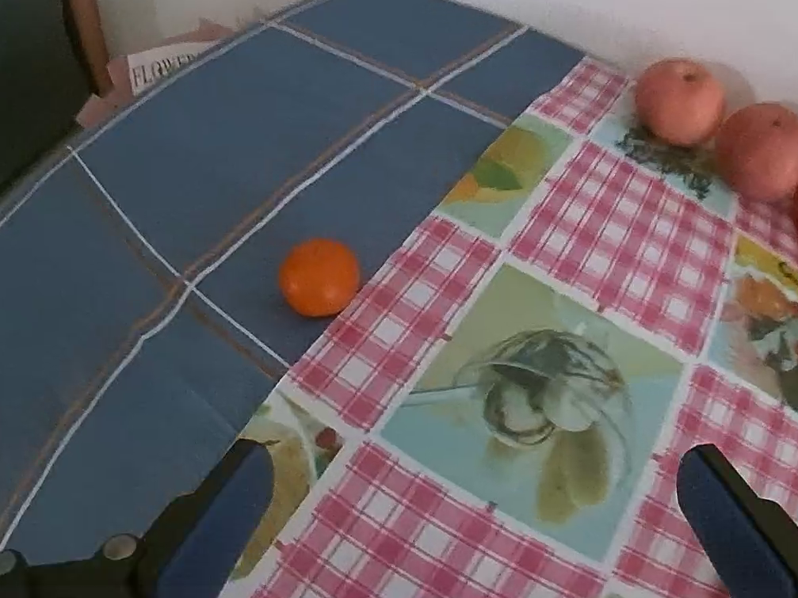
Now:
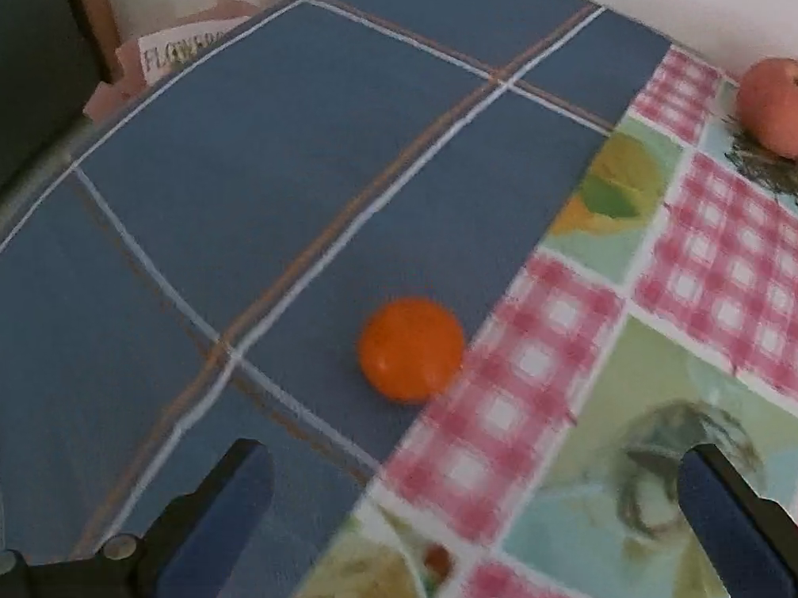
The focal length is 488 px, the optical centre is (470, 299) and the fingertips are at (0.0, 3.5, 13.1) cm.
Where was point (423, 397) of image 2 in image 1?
[324, 313]
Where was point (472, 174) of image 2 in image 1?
[387, 159]
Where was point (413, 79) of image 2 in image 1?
[350, 88]
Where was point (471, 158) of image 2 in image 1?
[387, 147]
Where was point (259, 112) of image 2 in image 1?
[225, 114]
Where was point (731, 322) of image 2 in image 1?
[599, 270]
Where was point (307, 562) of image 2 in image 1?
[225, 440]
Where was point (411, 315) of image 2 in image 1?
[318, 248]
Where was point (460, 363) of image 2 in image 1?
[357, 292]
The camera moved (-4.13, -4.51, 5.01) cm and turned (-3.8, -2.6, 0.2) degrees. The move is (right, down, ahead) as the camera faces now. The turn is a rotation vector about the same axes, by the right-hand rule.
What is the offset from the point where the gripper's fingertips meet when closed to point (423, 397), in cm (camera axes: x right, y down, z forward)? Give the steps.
In image 1: (324, 313)
Lens distortion: small
Corrected for the turn = (324, 313) rotated by (3.8, 2.6, -0.2) degrees = (348, 281)
Disparity in y = 281 - 397 = -116 px
Pixels from centre = 281 - 299 = -18 px
Depth = (focal length * move down - pixels from centre * move ahead) / disparity = (488 * (-4.51) - (-18) * 5.01) / (-116) = (-2200.88 - (-90.18)) / (-116) = -2110.7 / (-116) = 18.2 cm
Right of the camera = (x - centre x) * depth / focal length = (423 - 470) * 18.2 / 488 = -1.8 cm
Down from the camera = (y - centre y) * depth / focal length = (397 - 299) * 18.2 / 488 = 3.7 cm
From the fingertips = (right, down, depth) - fingertips = (-1.8, 3.7, 18.2) - (0.0, 3.5, 13.1) = (-1.8, 0.2, 5.1) cm
Would the fingertips close on that exact spot? no
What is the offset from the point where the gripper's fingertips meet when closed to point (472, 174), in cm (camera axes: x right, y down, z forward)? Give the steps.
In image 1: (387, 159)
Lens distortion: too large to triangulate
Depth ~ 24.4 cm
Right of the camera ~ 0.1 cm
Down from the camera ~ -6.4 cm
From the fingertips = (right, down, depth) - fingertips = (0.1, -6.4, 24.4) - (0.0, 3.5, 13.1) = (0.1, -9.9, 11.3) cm
Would the fingertips close on that exact spot? no
